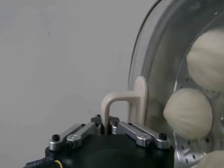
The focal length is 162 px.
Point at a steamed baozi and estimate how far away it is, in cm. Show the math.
Pixel: (188, 113)
Endpoints: (169, 125), (209, 103)
Span in the image = sqrt((209 - 169)**2 + (125 - 103)**2) = 46 px
True span ~ 7.0 cm
Distance = focal length * true span / span in the image = 162 * 7.0 / 46 = 24.7 cm
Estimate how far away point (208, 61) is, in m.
0.184
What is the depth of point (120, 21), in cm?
48.2
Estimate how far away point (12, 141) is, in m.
0.511
